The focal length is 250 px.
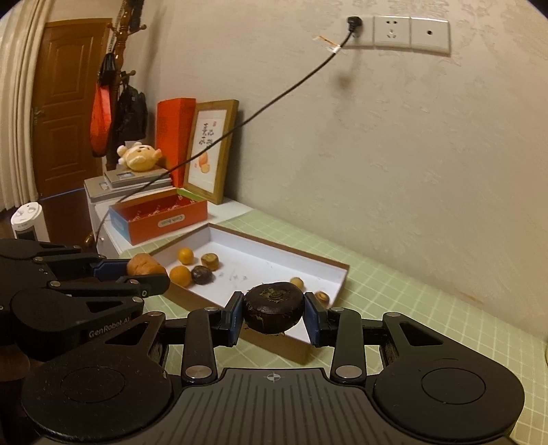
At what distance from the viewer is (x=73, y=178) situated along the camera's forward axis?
80.69 inches

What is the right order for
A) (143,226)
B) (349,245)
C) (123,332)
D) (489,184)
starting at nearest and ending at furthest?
(123,332) → (489,184) → (143,226) → (349,245)

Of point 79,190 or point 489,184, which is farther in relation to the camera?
point 79,190

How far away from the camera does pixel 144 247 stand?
0.540 metres

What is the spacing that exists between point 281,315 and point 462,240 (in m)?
0.492

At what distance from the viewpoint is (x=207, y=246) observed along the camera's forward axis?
0.567 metres

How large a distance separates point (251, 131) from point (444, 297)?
0.699 m

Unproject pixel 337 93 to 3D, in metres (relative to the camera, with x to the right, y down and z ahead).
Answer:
(0.148, -0.342, 0.530)

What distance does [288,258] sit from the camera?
1.672 ft

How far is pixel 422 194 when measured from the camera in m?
0.470

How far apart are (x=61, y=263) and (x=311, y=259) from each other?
0.413 meters

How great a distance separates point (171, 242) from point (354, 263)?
1.275 feet

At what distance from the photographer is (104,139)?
1.028m

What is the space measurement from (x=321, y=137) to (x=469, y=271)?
47.1 cm

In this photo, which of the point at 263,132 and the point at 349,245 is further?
the point at 263,132

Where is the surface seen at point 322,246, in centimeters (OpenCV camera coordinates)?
(11.1, 2.4, 59.8)

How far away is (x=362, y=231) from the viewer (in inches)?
23.50

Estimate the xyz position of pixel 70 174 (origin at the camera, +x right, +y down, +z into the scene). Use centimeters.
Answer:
(-217.1, -66.5, 200.9)

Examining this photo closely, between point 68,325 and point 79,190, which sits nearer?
point 68,325

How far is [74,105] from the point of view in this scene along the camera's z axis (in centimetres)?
177.1

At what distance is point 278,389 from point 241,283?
413 mm

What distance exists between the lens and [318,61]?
0.530 m

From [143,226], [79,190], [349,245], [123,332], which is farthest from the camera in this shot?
[79,190]
